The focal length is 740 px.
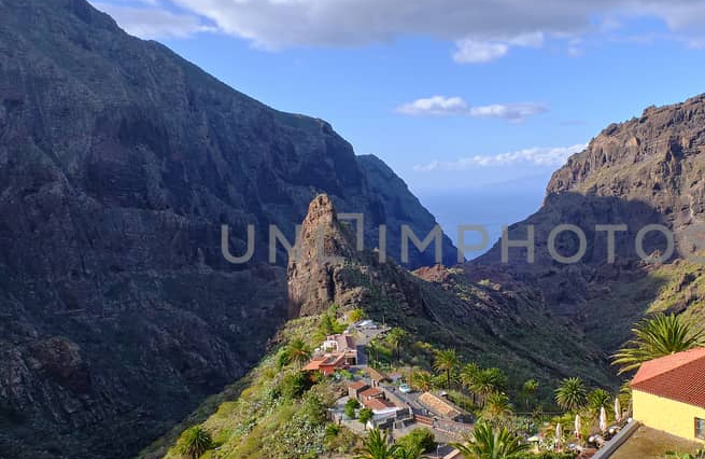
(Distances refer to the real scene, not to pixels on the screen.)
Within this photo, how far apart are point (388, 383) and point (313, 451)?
9787 millimetres

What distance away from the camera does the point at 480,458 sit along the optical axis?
25427 millimetres

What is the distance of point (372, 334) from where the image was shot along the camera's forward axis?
65.6 m

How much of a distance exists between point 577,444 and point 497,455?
18.1ft

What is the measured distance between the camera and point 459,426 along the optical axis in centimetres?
4346

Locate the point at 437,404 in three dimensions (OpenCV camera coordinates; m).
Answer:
(5.70, 11.12, 46.28)

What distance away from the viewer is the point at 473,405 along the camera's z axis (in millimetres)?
49547

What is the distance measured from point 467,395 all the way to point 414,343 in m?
15.5

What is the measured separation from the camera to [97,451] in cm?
7992

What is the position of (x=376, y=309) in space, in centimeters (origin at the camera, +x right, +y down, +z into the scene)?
(316, 864, 7895)

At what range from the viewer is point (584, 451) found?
89.2 ft

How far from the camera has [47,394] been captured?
85.8 m

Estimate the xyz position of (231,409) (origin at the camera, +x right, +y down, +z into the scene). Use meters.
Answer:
(-9.16, 14.75, 62.14)

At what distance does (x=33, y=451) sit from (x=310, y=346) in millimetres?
27777

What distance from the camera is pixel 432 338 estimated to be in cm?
7480

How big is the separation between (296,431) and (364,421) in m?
5.10

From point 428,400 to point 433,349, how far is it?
64.3 feet

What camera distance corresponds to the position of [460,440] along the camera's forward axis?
132ft
